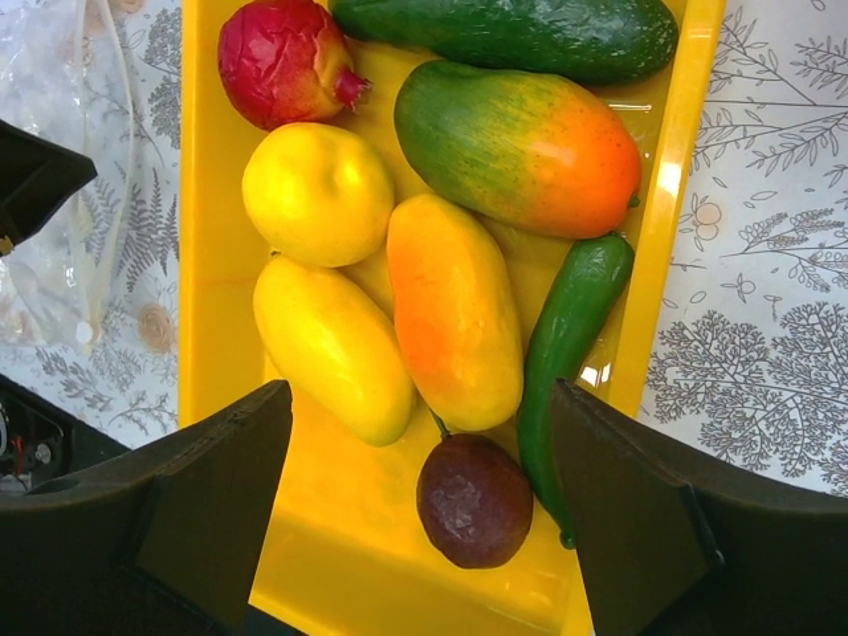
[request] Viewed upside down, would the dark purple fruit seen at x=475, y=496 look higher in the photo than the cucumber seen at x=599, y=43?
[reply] yes
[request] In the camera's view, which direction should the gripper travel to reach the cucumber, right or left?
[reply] right
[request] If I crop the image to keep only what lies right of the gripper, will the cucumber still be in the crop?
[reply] yes
